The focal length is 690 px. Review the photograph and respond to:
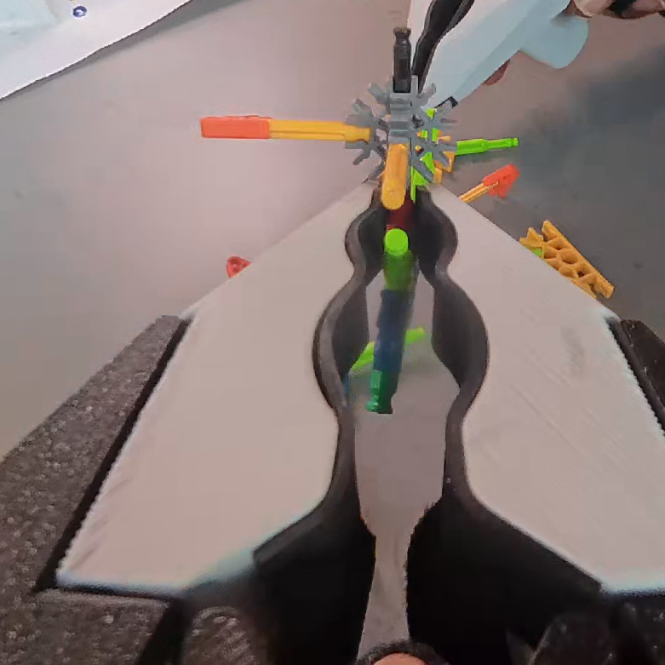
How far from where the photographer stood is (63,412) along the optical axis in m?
0.087

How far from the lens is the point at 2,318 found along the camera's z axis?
0.806 feet

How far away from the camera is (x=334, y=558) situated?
0.076 m

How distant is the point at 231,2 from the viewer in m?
0.352

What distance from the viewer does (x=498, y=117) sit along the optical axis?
0.953ft

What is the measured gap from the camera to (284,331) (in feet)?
0.317

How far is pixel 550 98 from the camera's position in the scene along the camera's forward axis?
297 mm
